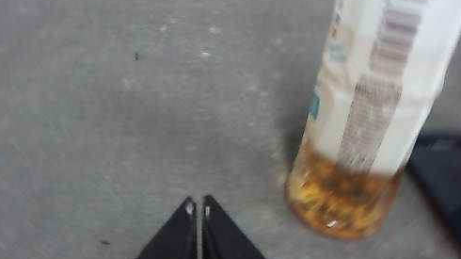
Input: Please estimate how far the pale bottle lies ahead of the gripper tips along its pointing axis.
[A] 63.7cm
[B] 9.3cm
[C] 17.7cm
[D] 33.6cm
Output: B
Input: Tell me how to nudge the arm so it's aiming right at the pale bottle.
[A] right by 8.5cm, up by 1.6cm
[B] left by 8.5cm, up by 1.6cm
Output: A
